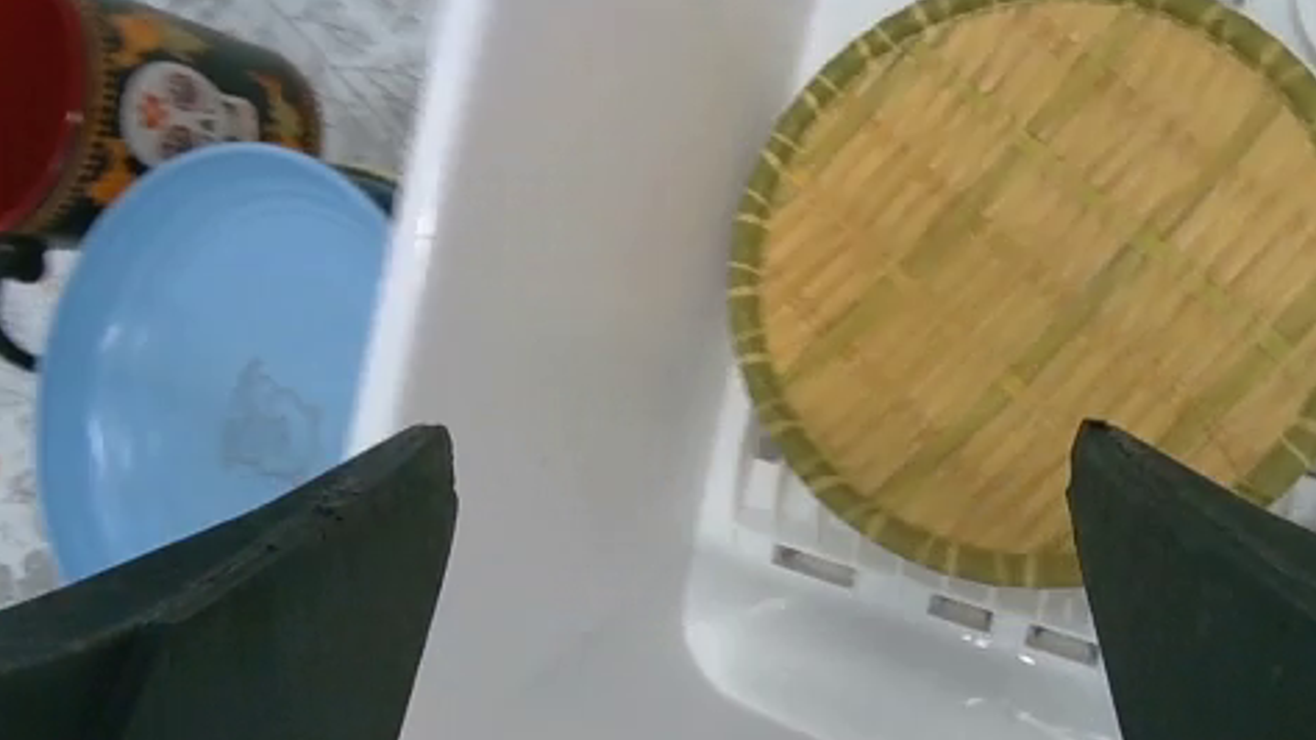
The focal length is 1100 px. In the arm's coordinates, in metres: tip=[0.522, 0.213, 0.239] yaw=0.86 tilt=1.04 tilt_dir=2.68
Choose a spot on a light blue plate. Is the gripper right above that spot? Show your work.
Light blue plate: at (218, 304)
Where the gripper would land: (1014, 446)
Gap right in the picture ≈ -0.286 m
Gap up in the picture ≈ 0.052 m
Picture right, in the arm's axes = (cos(yaw), sin(yaw)) = (cos(0.86), sin(0.86)) = (0.652, 0.758)
Picture up, in the arm's axes = (-sin(yaw), cos(yaw)) = (-0.758, 0.652)
Move = gap right × picture right + gap up × picture up = -0.286 × (0.652, 0.758) + 0.052 × (-0.758, 0.652) = (-0.226, -0.183) m
Target = tip + move = (0.522, 0.213) + (-0.226, -0.183) = (0.296, 0.030) m
Distance to move = √((-0.226)² + (-0.183)²) = 0.291 m
Lined up (within 0.02 m)? 0.291 ≥ 0.02, so no
